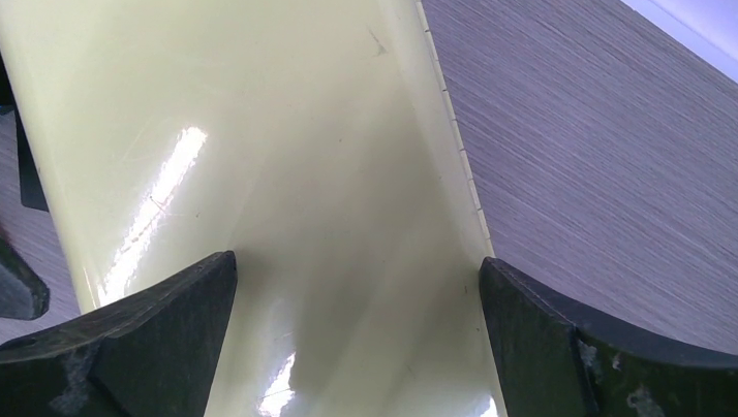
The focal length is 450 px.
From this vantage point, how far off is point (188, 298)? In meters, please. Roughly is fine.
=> Roughly 0.11 meters
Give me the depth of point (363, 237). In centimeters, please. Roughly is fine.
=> Roughly 15 centimeters
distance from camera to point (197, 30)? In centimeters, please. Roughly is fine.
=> Roughly 14 centimeters
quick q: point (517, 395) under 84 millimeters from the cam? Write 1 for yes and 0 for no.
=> 0
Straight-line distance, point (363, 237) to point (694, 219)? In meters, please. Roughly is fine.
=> Roughly 0.38 meters
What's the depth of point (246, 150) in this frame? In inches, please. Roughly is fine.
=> Roughly 6 inches
